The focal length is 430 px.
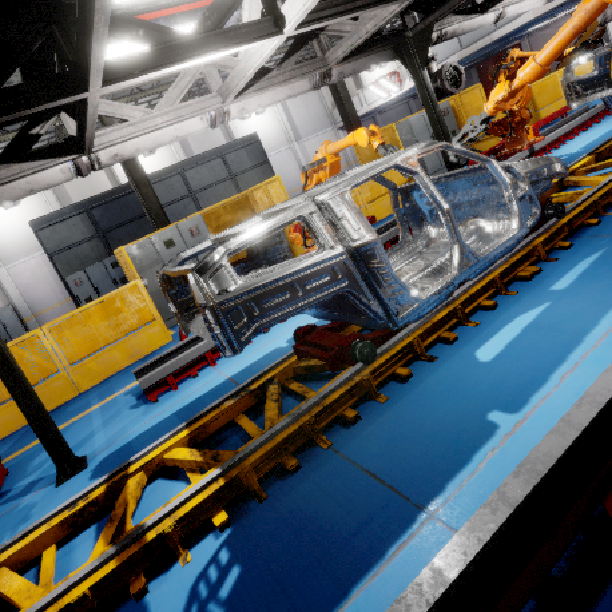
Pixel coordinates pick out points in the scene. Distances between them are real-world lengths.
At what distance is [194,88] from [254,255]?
78.3ft

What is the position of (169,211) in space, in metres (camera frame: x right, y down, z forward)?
(-5.68, -3.95, 17.13)

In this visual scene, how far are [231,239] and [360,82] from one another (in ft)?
112

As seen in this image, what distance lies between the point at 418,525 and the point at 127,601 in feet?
6.62

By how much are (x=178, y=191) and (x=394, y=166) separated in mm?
15041

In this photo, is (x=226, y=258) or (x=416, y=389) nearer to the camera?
(x=226, y=258)

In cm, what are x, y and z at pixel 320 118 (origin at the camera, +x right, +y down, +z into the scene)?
(103, -1422, 3103)

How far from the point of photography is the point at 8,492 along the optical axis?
548 cm

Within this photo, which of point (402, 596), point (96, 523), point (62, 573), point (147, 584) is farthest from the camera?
point (96, 523)

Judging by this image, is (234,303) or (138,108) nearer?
(234,303)

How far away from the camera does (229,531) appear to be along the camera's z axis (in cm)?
322

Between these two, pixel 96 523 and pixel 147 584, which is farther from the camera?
pixel 96 523

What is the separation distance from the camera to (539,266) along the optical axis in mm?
4987

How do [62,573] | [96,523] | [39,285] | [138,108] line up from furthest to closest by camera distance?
1. [39,285]
2. [138,108]
3. [96,523]
4. [62,573]

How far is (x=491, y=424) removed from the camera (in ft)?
10.2

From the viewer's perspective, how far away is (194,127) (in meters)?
5.86

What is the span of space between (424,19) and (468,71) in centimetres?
3234

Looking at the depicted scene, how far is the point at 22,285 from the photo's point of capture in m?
22.8

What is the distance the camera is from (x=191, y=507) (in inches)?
129

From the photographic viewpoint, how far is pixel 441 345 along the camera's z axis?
4.32 m

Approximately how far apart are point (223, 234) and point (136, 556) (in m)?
2.77

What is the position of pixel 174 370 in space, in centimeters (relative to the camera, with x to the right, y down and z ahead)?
(-195, 92, 631)

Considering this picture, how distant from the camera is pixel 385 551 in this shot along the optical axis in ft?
8.41
